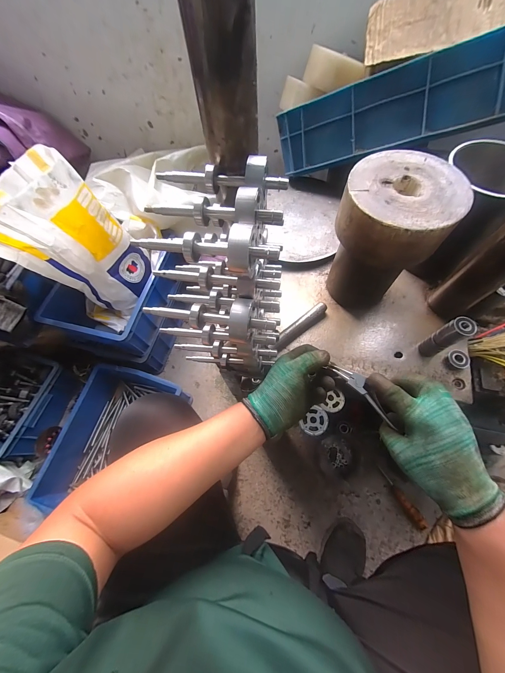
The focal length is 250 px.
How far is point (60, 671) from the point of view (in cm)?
17.5

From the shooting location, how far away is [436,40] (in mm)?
424

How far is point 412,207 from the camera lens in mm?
302

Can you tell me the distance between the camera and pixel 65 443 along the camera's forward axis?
0.73 m

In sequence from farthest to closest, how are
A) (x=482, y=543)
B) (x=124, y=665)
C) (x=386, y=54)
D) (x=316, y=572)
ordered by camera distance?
1. (x=386, y=54)
2. (x=316, y=572)
3. (x=482, y=543)
4. (x=124, y=665)

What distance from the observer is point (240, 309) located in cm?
26.9

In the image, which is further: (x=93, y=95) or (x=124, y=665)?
(x=93, y=95)

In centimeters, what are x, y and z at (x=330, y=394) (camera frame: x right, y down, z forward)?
(14.8, 11.1, 48.1)

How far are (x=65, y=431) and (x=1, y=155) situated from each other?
31.04 inches

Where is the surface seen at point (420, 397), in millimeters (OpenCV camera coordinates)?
(202, 74, 302)

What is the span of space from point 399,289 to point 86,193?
0.71 metres

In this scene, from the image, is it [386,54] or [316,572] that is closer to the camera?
[316,572]

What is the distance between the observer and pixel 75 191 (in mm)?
534

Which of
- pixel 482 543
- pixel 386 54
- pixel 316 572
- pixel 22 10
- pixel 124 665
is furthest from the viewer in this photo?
pixel 22 10

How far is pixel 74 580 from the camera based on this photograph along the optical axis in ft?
0.75

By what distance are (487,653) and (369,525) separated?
1.657 feet

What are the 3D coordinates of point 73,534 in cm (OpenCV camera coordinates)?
(-19.2, 21.3, 26.9)

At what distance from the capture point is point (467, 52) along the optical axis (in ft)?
1.32

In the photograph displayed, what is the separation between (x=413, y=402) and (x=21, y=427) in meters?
1.00

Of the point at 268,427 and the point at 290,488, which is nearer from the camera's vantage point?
the point at 268,427

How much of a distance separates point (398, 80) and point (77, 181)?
652mm

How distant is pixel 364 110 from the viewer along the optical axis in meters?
0.49

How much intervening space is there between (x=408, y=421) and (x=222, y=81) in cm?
40.4
